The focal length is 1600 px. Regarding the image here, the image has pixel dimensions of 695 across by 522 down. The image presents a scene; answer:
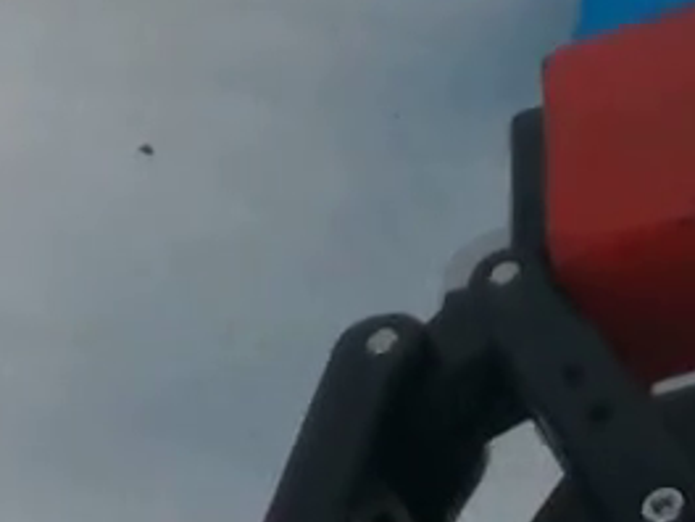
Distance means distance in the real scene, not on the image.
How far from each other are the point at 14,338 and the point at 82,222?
4.4 cm

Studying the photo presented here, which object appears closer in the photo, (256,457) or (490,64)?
(490,64)

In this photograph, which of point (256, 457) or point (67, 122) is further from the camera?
point (256, 457)

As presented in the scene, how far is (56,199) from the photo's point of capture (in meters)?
0.361

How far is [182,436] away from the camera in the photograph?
405 millimetres

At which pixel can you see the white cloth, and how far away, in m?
[88, 83], 0.340 m

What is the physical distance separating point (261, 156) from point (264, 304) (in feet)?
0.138

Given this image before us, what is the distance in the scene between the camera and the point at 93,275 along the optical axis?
0.375 meters

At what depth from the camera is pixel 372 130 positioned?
33.4 cm

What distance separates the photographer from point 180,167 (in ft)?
1.148

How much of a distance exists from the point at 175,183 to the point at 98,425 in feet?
0.274

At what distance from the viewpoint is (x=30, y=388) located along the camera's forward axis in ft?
1.320

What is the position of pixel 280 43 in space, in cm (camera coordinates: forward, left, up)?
(32.5, 1.3, 4.3)

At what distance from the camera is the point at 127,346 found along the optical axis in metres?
0.387

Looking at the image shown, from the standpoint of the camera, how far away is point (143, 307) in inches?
14.89

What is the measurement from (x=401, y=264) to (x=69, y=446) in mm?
110

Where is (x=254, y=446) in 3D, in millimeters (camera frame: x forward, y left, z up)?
(404, 23, -46)
